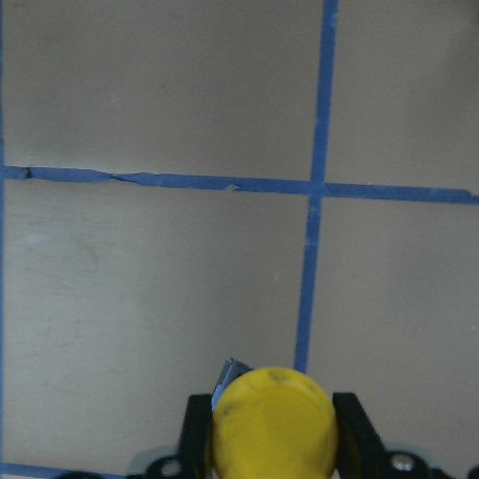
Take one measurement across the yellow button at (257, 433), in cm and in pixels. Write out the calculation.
True size: about 3.6 cm
Opposite edges: (214, 433), (337, 433)
Size in the image = 337 - 214 = 123 px
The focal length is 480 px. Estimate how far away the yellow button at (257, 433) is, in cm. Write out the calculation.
Depth = focal length * true size / size in the image = 480 * 3.6 / 123 = 14.0 cm
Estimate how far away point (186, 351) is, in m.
0.372
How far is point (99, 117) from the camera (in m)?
0.353
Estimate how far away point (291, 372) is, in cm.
15.2
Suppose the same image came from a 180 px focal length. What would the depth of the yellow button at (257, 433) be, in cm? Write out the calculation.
Depth = focal length * true size / size in the image = 180 * 3.6 / 123 = 5.3 cm
